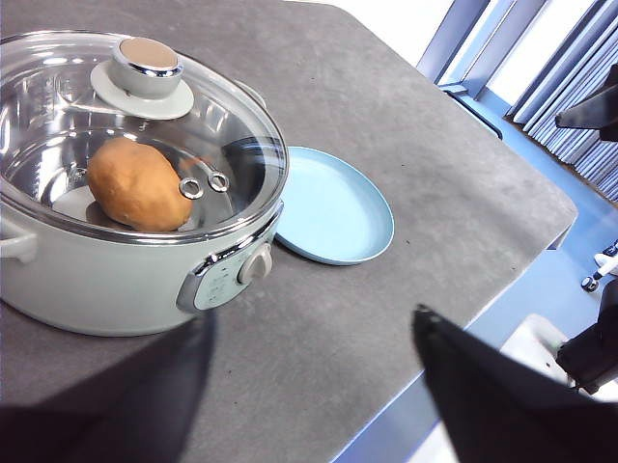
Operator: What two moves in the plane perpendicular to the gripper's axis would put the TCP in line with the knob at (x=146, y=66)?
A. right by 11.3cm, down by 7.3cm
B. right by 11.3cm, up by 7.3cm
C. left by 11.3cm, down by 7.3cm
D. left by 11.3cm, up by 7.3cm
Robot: D
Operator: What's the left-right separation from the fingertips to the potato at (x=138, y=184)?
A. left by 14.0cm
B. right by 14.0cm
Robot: A
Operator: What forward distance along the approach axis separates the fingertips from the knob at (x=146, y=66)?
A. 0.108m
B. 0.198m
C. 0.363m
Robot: B
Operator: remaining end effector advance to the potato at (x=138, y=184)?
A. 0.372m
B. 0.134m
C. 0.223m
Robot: C
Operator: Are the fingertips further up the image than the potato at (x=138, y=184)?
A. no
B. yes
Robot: A
